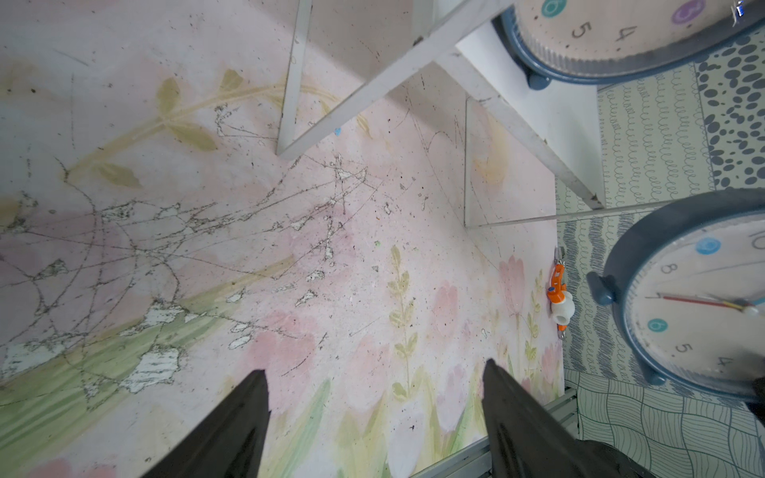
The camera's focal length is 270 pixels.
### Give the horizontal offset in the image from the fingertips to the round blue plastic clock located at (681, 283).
Right: 7.8 in.

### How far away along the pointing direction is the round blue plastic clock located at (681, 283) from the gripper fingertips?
3.1 in.

